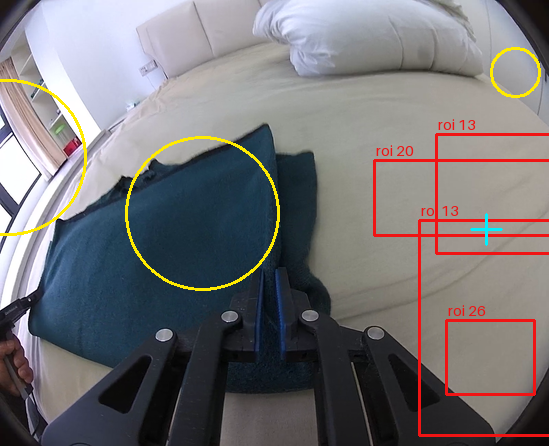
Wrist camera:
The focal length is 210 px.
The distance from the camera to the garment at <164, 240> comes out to 186 millimetres.
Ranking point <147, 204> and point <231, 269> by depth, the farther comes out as point <147, 204>.
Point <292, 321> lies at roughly 72 millimetres from the camera.
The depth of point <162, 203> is 225 millimetres.
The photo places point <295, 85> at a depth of 374 millimetres.
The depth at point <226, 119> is 342 millimetres.
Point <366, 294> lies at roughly 120 millimetres from the camera.
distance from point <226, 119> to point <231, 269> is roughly 292 millimetres
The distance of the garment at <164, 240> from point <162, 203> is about 60 millimetres.
